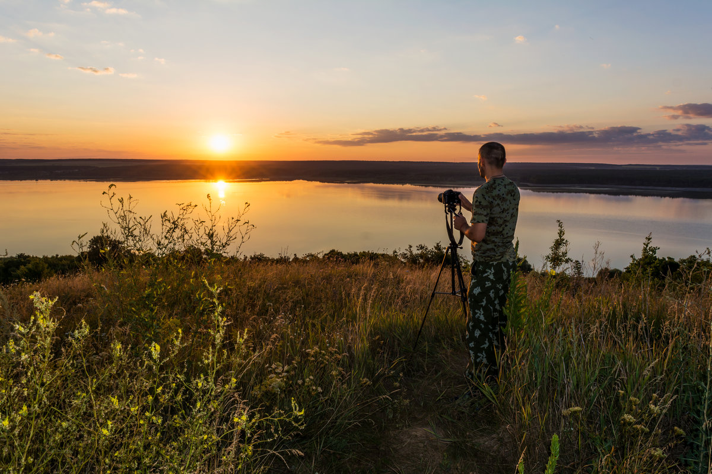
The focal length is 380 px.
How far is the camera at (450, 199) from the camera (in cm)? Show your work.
Edges: (438, 200), (460, 200)
Physical size ≈ 23.1 cm
Size in pixels = 460 - 438 = 22 px
Distance from the camera = focal length · physical size / size in pixels = 380 · 23.1 / 22 = 399.0 cm
